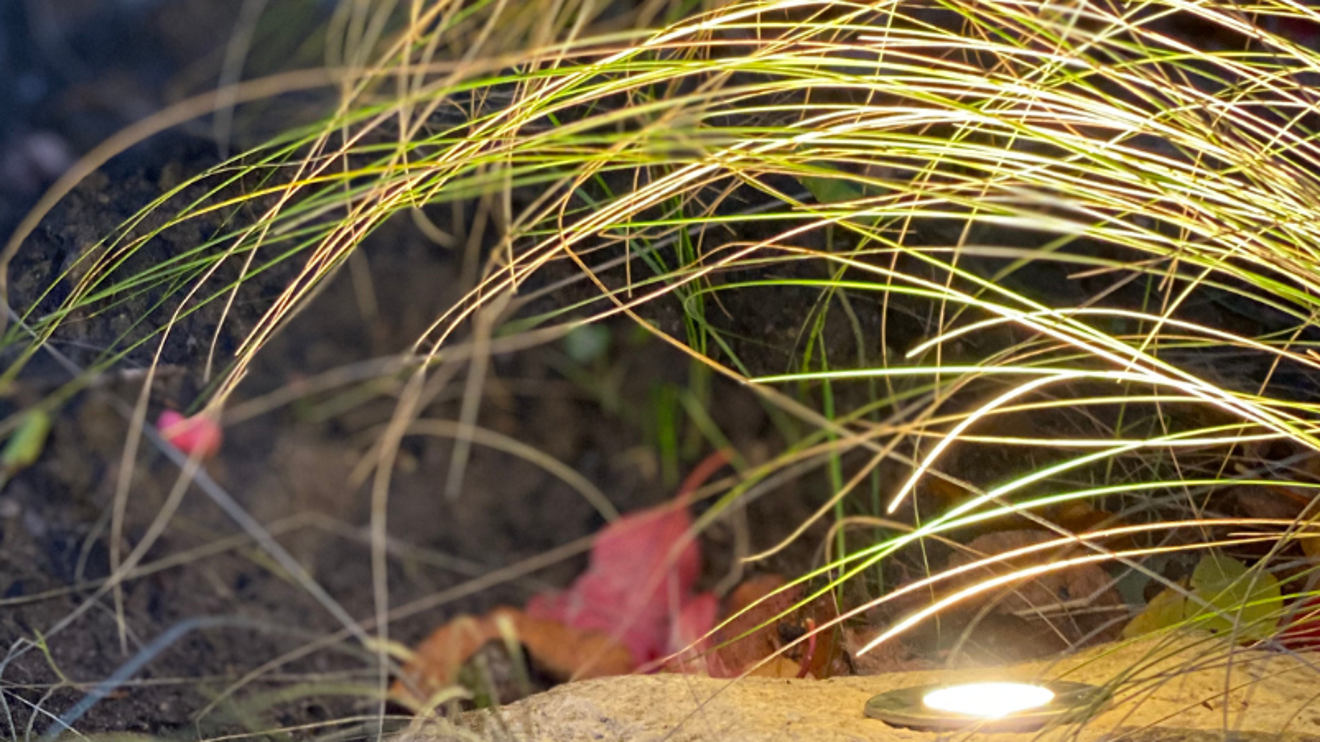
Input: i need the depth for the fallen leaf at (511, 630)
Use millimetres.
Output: 709 millimetres.
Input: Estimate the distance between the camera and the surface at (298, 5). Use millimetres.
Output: The surface at (298, 5) sits about 898 millimetres away.
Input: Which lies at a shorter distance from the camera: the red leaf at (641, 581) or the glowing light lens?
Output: Pretty sure it's the glowing light lens.
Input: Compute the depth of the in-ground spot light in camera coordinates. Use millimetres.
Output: About 568 millimetres.
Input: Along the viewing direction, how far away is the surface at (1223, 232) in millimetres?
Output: Its depth is about 574 millimetres.
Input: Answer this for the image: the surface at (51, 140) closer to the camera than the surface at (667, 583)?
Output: No.
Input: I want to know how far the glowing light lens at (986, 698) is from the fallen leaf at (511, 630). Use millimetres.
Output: They're about 180 millimetres apart.
